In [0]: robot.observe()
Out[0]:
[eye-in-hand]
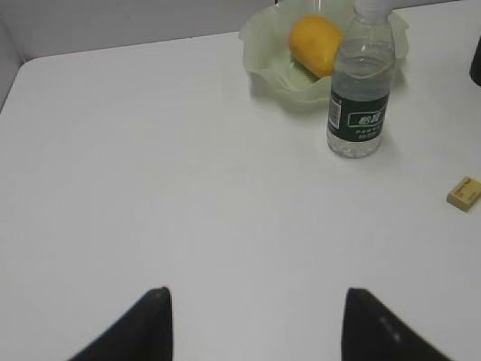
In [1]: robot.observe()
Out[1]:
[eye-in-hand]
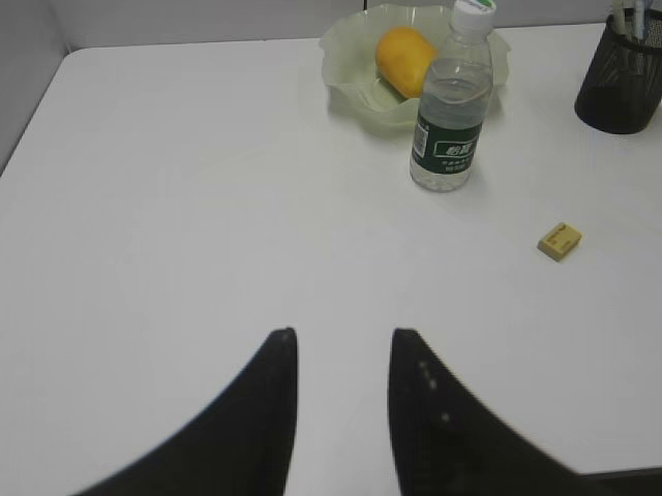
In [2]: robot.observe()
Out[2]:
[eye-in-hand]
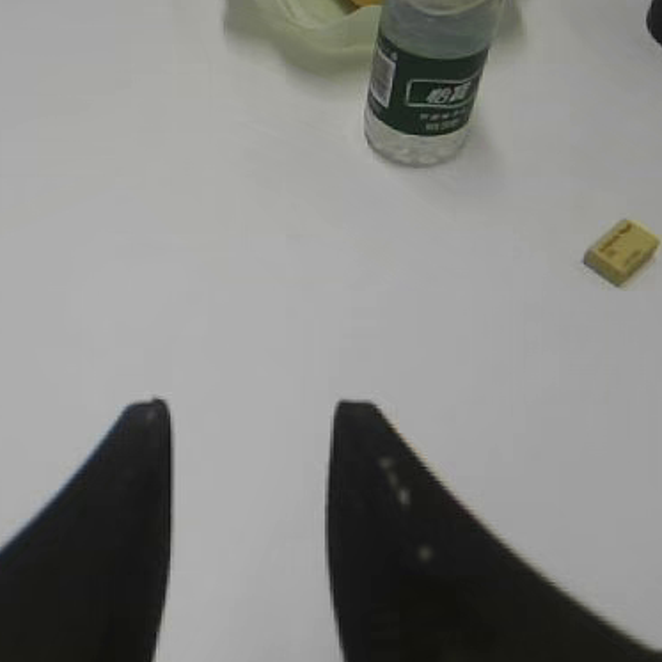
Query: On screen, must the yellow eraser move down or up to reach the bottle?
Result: up
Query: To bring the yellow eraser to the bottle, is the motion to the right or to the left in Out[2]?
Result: left
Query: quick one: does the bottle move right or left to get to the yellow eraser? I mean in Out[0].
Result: right
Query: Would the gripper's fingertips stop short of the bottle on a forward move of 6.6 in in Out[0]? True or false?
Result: True
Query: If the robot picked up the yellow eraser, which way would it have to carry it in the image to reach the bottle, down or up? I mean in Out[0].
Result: up
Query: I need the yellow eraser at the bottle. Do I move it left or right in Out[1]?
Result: left
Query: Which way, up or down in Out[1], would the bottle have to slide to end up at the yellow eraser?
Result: down
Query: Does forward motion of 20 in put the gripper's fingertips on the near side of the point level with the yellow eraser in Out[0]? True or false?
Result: False
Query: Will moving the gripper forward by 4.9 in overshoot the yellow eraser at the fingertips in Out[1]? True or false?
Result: False
